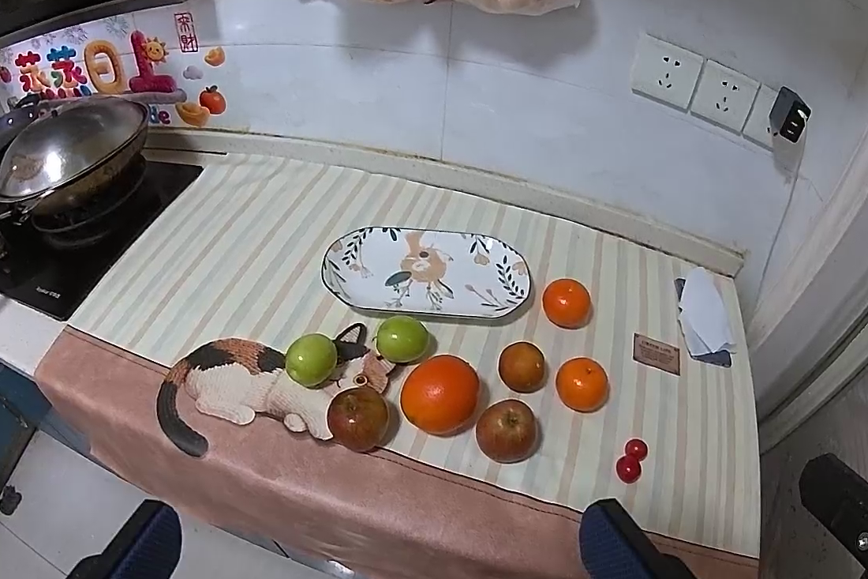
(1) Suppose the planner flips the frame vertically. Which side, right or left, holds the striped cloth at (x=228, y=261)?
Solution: left
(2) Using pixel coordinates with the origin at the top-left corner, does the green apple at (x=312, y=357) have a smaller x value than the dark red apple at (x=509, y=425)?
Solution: yes
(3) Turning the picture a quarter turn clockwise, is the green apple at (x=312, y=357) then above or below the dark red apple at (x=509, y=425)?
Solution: above
